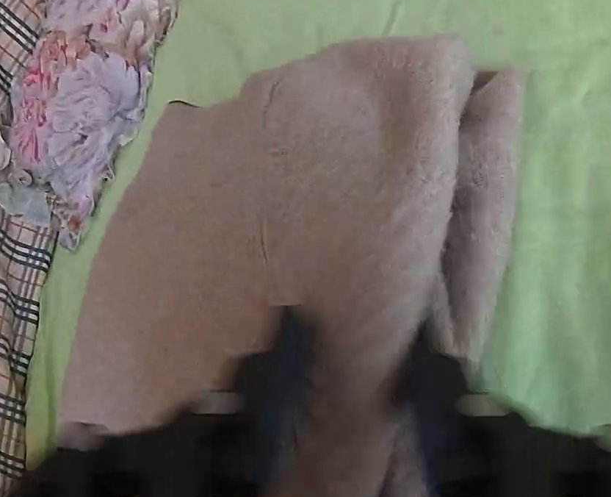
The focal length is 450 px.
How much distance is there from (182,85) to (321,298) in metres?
0.39

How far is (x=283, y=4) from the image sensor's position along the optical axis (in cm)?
32.5

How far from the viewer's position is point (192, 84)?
420mm

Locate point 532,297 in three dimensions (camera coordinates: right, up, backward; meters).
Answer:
(0.074, -0.017, -0.135)

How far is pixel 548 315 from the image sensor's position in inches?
5.08

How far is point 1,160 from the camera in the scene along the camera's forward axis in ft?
1.88

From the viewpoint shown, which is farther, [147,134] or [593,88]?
[147,134]

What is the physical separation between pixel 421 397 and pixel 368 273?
0.04 meters

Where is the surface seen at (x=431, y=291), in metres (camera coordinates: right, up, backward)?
(0.032, -0.011, -0.113)

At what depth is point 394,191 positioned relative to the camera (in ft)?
0.40

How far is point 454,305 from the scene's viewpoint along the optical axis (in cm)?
13.2

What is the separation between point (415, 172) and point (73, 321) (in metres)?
0.47

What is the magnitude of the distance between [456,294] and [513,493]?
3.13 inches

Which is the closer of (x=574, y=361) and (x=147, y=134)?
(x=574, y=361)

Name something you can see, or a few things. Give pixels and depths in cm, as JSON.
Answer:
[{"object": "sweater", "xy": [322, 196], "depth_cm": 14.2}, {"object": "small flowery cloth", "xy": [87, 108], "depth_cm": 53.9}]

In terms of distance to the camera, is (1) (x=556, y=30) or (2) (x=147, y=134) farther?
(2) (x=147, y=134)

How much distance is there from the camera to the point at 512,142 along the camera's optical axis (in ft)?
0.47

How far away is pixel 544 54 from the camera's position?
0.521ft
